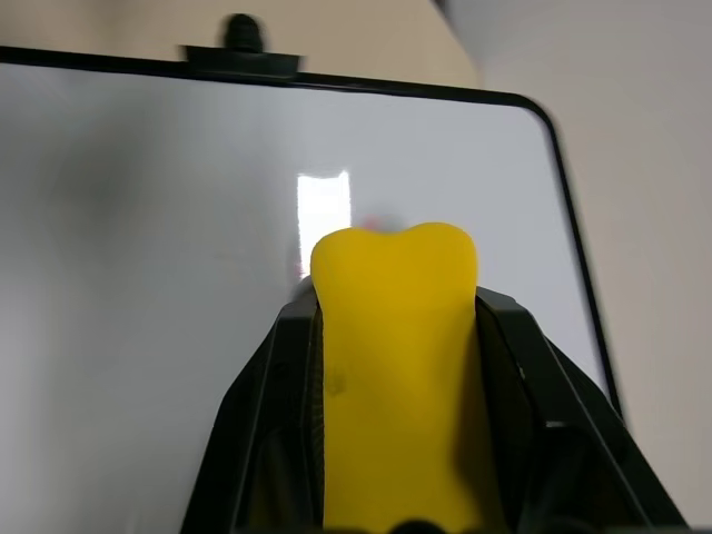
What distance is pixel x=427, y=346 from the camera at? Somewhere near 8.4 centimetres.
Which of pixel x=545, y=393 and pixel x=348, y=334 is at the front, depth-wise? That's pixel x=545, y=393.
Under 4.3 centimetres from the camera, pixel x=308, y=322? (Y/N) N.
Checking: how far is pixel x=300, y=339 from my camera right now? About 7.7 centimetres from the camera.
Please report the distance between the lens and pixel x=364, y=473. The depth is 7.5 centimetres.
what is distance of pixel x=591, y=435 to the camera It's roughly 5.9 centimetres from the lens.
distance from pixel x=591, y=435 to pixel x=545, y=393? The distance is about 0.8 centimetres.
